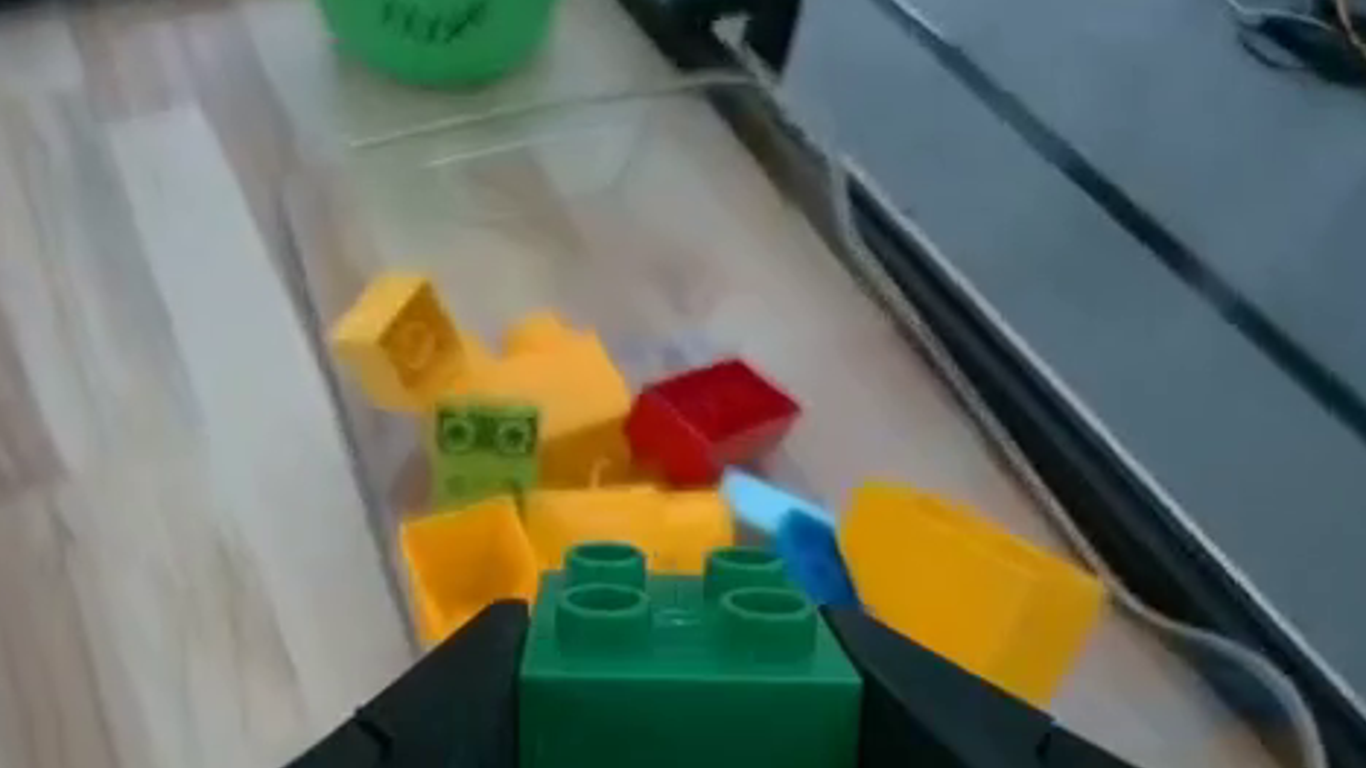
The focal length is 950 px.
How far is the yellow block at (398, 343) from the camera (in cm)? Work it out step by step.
Physical span ≈ 3.6 cm
Opposite edges: (358, 378), (443, 307)
Apparent span = √((443 - 358)² + (378 - 307)²) = 111 px
Distance from the camera = focal length × physical span / apparent span = 950 × 3.6 / 111 = 30.8 cm
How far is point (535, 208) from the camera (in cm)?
41.9
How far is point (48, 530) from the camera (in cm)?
31.1
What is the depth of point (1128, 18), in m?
2.39
